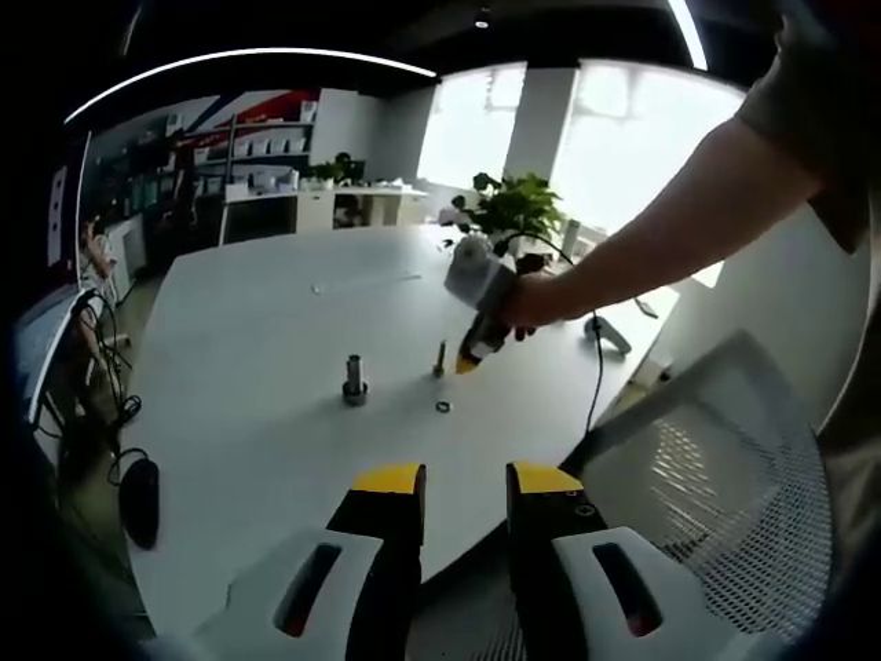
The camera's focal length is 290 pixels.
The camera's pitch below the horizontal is 31°.
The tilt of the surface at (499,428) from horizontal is 0°.
